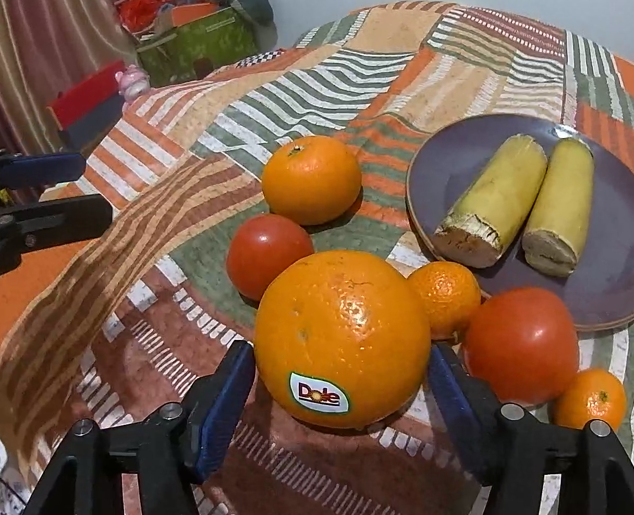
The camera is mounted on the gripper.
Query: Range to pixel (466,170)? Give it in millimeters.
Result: The camera is 197 mm from pixel (466,170).
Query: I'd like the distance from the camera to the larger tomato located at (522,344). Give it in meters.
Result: It's 0.091 m away.
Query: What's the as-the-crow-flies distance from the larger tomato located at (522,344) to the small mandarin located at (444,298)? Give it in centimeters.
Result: I get 3.9 cm.
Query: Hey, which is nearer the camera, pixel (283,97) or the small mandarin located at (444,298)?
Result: Closer: the small mandarin located at (444,298)
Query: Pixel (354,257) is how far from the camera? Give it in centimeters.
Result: Approximately 11.1 cm.
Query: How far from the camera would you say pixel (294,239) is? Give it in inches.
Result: I'd say 6.1 in.
